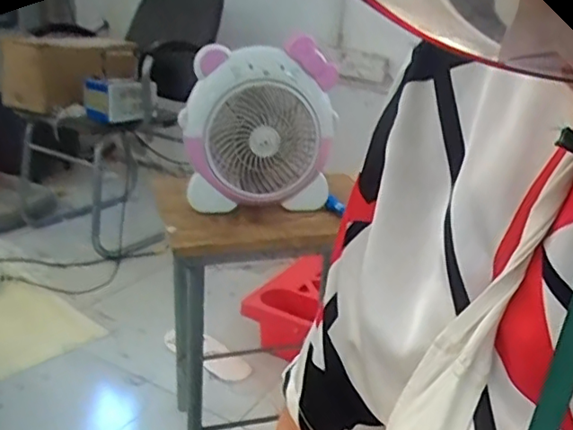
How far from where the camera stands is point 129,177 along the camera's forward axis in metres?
2.547

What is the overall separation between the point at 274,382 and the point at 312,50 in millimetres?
770

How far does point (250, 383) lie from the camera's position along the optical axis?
1.381 m

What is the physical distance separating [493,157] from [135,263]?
1.803m

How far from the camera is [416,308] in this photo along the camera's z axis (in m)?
0.260

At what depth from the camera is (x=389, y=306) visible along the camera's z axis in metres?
0.267

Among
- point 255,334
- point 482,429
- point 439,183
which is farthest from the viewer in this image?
point 255,334

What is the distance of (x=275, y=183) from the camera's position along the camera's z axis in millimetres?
1023

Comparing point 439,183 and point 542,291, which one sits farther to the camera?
point 439,183

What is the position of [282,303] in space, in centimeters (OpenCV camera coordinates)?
(-1.0, 22.7, 153.7)

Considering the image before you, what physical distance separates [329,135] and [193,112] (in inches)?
9.06

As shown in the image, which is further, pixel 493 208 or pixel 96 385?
pixel 96 385

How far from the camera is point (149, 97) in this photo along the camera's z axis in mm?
1840

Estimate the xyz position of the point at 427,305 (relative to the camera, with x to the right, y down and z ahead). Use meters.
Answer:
(0.061, 0.039, 0.258)

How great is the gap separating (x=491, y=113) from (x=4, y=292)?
5.812 ft

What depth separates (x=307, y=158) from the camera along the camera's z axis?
3.406 ft

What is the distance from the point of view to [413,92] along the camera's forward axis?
27.2cm

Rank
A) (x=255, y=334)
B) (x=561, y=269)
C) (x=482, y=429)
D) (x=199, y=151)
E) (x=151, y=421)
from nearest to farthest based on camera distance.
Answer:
(x=561, y=269), (x=482, y=429), (x=199, y=151), (x=151, y=421), (x=255, y=334)

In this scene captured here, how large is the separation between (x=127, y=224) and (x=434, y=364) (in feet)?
7.657

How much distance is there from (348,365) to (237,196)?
70.0 centimetres

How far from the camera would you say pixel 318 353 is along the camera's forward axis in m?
0.348

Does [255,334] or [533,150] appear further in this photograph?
[255,334]

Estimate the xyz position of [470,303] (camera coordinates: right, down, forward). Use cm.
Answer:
(7.1, 3.4, 23.3)
